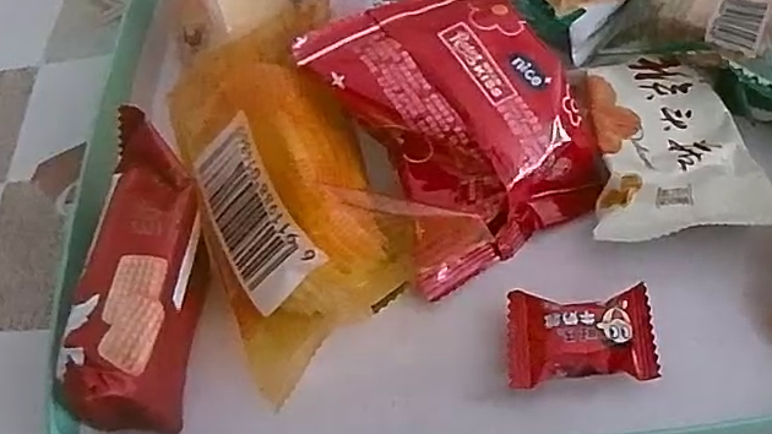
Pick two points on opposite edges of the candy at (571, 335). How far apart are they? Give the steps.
Real size ≈ 4.1 cm
Edges: (508, 340), (652, 330)
Size in pixels = √((652 - 508)² + (340 - 330)²) = 144 px
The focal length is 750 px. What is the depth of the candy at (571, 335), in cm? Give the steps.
Depth = focal length · real size / size in pixels = 750 · 4.1 / 144 = 21.4 cm
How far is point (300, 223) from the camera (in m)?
0.187
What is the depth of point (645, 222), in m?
0.221
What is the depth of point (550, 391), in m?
0.210
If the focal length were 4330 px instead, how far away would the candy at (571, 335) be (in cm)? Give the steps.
Depth = focal length · real size / size in pixels = 4330 · 4.1 / 144 = 123.3 cm
